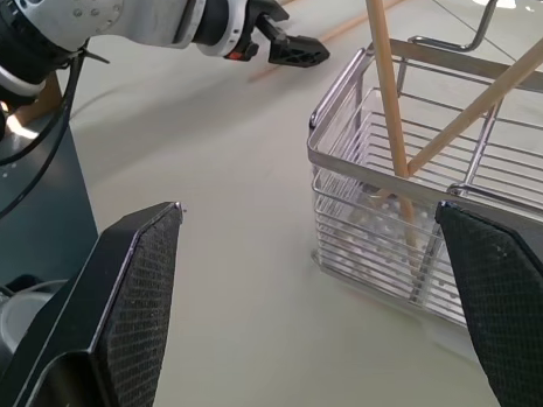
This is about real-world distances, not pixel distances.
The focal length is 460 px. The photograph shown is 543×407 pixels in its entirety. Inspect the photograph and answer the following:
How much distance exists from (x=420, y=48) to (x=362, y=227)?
0.095 m

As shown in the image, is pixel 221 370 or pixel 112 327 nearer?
pixel 112 327

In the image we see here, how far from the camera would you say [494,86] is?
212 mm

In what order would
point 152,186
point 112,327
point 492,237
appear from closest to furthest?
point 112,327
point 492,237
point 152,186

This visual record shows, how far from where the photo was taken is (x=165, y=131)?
414 millimetres

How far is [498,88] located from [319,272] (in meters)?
0.165

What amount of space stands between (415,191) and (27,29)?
284mm

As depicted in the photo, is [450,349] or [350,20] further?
[350,20]

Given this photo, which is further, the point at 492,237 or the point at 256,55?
the point at 256,55

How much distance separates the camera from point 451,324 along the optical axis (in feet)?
0.939

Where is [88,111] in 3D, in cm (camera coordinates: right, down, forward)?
(-18.1, -9.1, 44.1)

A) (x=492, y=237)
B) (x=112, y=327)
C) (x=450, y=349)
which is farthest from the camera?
(x=450, y=349)

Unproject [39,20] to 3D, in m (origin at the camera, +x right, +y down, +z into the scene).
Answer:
(-0.161, -0.127, 0.302)

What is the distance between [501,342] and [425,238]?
0.506 ft

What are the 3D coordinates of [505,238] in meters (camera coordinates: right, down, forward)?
(0.039, 0.006, 0.080)

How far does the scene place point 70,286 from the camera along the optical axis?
0.217 ft

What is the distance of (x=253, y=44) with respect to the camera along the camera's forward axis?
0.416 metres

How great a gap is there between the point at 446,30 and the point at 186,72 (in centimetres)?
26.0

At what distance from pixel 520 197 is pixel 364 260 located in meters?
0.138

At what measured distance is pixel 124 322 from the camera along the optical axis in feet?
0.215

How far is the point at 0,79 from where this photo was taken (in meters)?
0.320

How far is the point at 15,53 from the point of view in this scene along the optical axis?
1.033 feet

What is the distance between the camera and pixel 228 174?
1.239 ft
